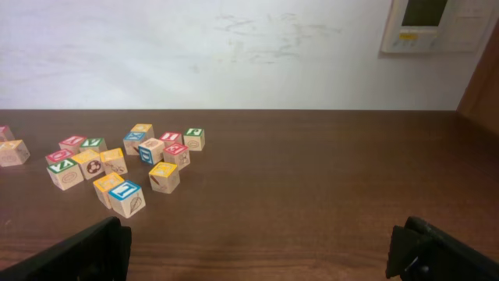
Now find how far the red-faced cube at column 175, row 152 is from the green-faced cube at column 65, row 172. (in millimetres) 154
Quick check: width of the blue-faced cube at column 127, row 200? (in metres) 0.041
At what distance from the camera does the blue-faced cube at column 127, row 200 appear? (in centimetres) 30.8
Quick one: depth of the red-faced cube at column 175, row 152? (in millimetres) 395
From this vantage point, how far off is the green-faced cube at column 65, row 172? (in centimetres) 35.5
